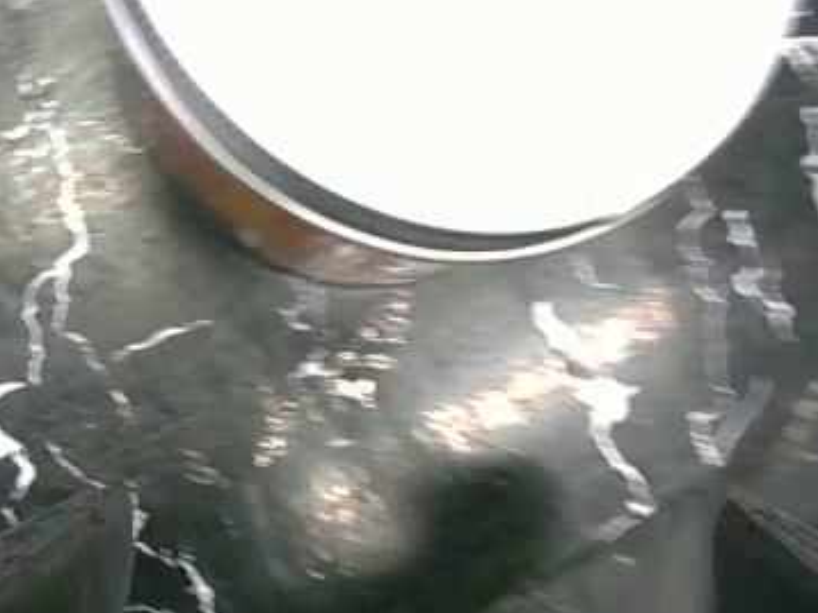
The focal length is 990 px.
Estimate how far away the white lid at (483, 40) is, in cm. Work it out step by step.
Physical size ~ 7.0 cm
Endpoints: (163, 40), (782, 40)
Size in pixels = 782 - 163 = 619 px
Depth = focal length * physical size / size in pixels = 990 * 7.0 / 619 = 11.2 cm
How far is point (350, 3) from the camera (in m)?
0.102
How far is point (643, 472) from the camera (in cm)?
18.8
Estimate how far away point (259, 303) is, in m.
0.168
